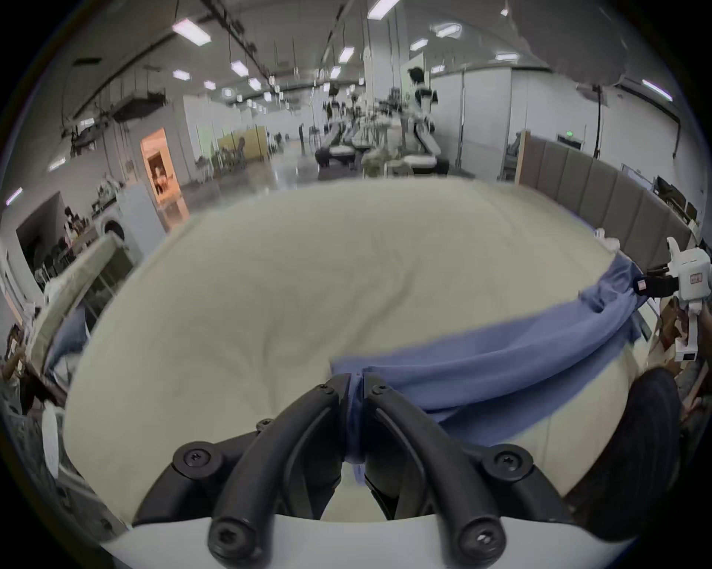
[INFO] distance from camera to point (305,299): 328 millimeters
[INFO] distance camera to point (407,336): 266 millimeters
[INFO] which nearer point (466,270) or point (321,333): Point (321,333)
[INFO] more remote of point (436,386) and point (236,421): Point (236,421)
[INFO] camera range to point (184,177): 4522 millimeters
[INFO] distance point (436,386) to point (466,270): 282 millimeters
